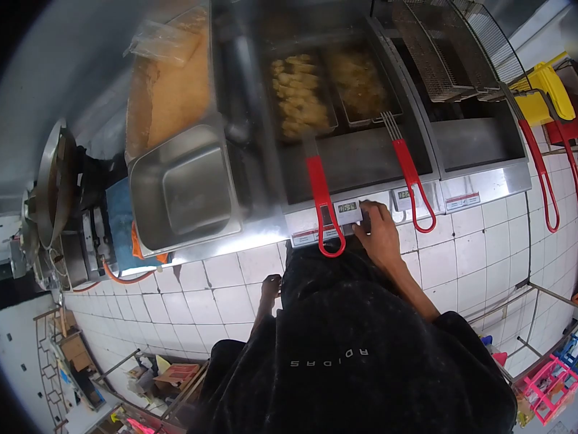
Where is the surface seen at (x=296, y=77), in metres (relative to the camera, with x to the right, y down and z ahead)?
(0.013, -0.445, 0.608)

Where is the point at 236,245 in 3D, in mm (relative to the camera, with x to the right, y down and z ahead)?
(-141, 74, 578)

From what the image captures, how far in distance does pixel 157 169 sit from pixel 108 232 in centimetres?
43.6

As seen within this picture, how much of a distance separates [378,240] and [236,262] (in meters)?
1.278

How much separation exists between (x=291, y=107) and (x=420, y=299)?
2.008 ft

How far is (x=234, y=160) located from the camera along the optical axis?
0.588m

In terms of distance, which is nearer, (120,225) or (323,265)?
(323,265)

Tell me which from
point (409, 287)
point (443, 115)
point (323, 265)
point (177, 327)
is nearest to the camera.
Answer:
point (409, 287)

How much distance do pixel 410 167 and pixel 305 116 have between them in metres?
0.349

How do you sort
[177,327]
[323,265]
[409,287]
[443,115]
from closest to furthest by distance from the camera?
[409,287] → [323,265] → [443,115] → [177,327]

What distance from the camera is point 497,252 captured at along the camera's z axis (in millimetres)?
1114

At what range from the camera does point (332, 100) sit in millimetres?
584

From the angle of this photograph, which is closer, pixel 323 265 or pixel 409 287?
pixel 409 287

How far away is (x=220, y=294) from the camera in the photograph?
1564 mm

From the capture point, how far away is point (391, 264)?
37.8cm

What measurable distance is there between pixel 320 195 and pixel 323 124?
0.277 m

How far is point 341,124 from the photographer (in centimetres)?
58.4

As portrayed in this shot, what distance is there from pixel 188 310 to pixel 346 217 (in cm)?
168.3

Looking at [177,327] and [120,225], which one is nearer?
[120,225]

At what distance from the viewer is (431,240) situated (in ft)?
4.087

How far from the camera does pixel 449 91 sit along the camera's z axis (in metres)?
0.362

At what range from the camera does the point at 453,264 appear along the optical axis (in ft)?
3.996

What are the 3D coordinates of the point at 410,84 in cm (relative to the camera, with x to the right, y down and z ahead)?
(30.9, -35.4, 44.0)
